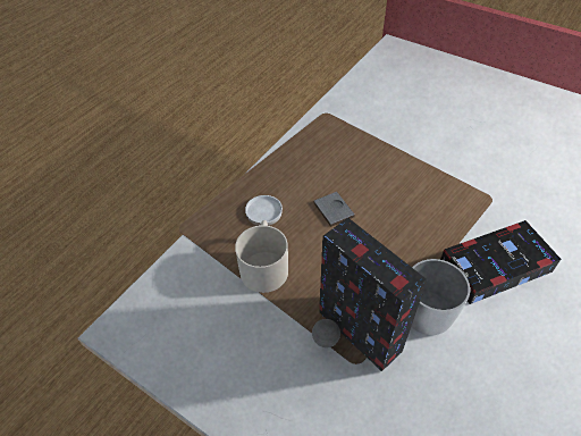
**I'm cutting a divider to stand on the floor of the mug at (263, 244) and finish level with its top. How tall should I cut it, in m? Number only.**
0.074

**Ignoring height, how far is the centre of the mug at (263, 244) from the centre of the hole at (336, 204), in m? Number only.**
0.201

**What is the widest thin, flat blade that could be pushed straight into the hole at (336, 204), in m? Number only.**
0.026

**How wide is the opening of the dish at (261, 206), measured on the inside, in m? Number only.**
0.067

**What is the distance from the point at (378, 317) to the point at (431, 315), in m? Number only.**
0.117

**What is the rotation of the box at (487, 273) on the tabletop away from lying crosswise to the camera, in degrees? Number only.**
22

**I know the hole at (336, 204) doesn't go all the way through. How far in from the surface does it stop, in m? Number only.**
0.005

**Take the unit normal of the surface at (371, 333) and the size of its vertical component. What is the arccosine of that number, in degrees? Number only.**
90

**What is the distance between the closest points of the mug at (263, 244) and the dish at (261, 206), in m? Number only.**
0.037

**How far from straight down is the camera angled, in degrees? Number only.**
40

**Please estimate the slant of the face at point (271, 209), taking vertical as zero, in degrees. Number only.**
89

